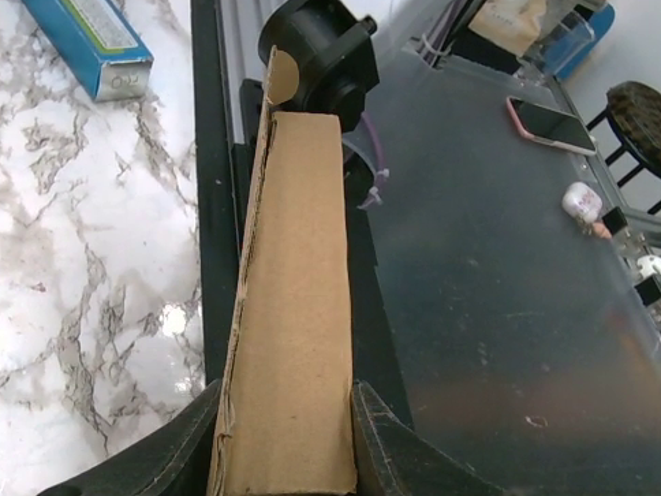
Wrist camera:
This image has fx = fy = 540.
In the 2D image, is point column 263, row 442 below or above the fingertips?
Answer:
Below.
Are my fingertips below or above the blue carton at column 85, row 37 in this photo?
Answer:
Below.
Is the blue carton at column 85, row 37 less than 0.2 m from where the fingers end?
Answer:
No.
